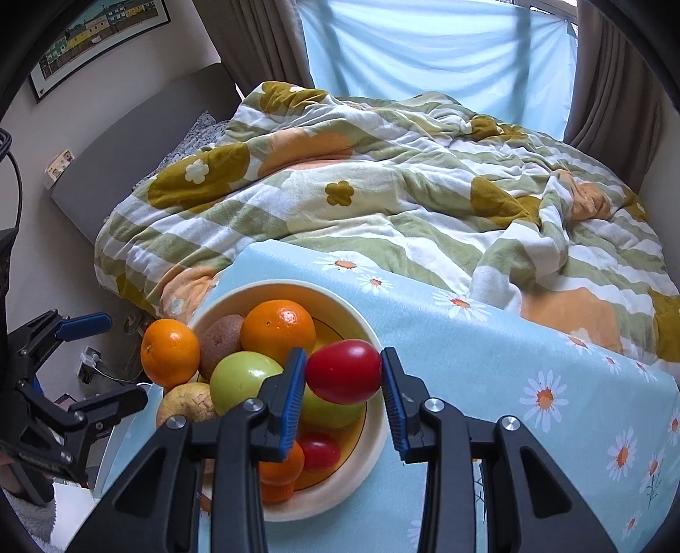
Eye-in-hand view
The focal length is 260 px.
The spot at (227, 250) is farther from the camera than the red tomato located at (343, 371) by 18.9 inches.
The depth of the small orange located at (281, 468) is 4.9 inches.
From the camera's viewpoint, the closer of the tablecloth located at (531, 374) and the flowered duvet located at (383, 192) is the tablecloth.
From the small orange located at (281, 468) to the tablecloth located at (531, 374) it is 8.3 inches.
The spot at (434, 213) sits 20.9 inches from the camera.
The camera depth at the spot at (364, 137) is 25.4 inches.
Between the spot at (336, 116) and the spot at (487, 279), the nearer to the camera turns out to be the spot at (487, 279).
Seen from the camera, the spot at (433, 302) lies at a depth of 9.2 inches.
